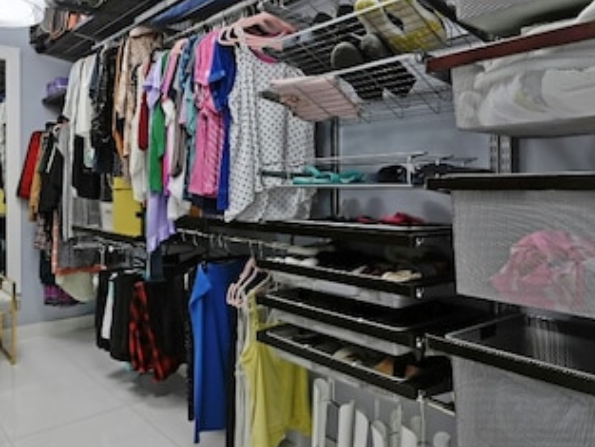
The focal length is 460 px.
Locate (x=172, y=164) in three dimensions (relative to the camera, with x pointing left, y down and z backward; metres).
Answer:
(0.56, -0.26, -1.95)

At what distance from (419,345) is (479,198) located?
430 mm

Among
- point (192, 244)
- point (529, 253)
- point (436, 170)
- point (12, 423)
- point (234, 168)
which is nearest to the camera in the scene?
point (529, 253)

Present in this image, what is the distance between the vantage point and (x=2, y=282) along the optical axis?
3.08 metres

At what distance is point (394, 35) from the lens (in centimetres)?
137

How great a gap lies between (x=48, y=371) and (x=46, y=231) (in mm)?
1033

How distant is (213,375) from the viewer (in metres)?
1.96

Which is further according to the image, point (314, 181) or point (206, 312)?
point (206, 312)

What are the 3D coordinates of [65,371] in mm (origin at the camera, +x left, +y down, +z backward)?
(1448, 921, -2699)

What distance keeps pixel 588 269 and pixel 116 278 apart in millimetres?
2046

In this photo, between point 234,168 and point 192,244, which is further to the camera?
point 192,244

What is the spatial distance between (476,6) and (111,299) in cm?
217

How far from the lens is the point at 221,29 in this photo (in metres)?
1.77

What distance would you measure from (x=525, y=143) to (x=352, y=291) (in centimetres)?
67

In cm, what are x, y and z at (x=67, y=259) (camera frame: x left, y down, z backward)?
(163, 26, -301)

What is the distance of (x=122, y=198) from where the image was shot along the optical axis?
2.49 metres

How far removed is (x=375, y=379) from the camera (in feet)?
4.65

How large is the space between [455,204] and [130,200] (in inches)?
73.3

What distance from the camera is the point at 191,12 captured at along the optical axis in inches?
86.7

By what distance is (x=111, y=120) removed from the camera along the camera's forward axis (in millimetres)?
2332

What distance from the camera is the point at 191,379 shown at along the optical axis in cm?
205

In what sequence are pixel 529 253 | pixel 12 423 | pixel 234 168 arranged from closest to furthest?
pixel 529 253
pixel 234 168
pixel 12 423
